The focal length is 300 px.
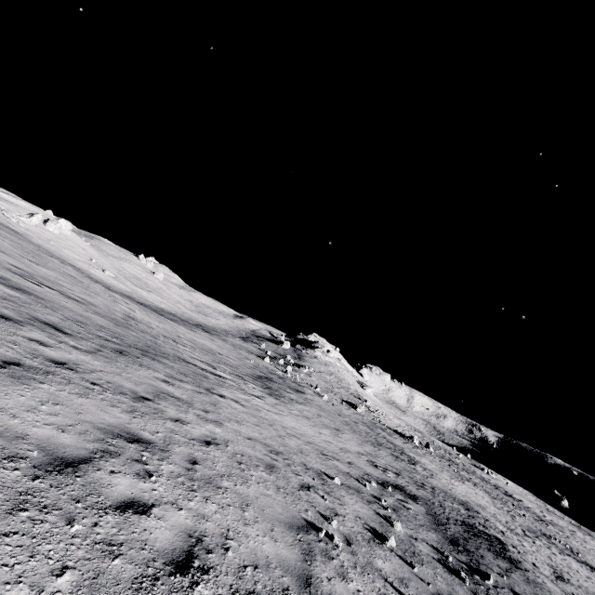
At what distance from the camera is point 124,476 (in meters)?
4.73

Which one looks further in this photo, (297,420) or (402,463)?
(402,463)

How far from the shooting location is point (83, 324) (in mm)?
11609

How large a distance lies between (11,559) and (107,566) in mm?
890

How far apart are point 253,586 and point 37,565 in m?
2.68

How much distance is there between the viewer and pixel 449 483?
94.5 ft

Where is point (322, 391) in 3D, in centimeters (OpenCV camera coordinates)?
(479, 1836, 5788)

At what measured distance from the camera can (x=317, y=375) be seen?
78750 mm

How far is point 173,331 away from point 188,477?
2306 centimetres

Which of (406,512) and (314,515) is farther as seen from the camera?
(406,512)

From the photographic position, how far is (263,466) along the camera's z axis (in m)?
8.60

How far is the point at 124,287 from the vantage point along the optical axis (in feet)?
187

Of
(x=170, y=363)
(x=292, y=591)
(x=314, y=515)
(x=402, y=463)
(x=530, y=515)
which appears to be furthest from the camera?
(x=530, y=515)

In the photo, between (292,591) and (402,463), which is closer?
(292,591)

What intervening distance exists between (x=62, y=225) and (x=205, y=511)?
71924 mm

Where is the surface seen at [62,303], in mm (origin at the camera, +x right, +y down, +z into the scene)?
(-10172, 262, 12891)

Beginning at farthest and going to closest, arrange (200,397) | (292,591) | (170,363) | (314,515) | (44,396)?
(170,363) → (200,397) → (314,515) → (44,396) → (292,591)

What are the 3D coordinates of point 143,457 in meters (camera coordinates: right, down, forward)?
(-2.84, 2.96, 5.49)

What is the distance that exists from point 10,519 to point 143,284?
82989 millimetres

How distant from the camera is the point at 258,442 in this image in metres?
10.5

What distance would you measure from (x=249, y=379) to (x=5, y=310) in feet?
59.0

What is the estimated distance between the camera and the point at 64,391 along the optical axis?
6074 millimetres

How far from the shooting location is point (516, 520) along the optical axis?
30062mm
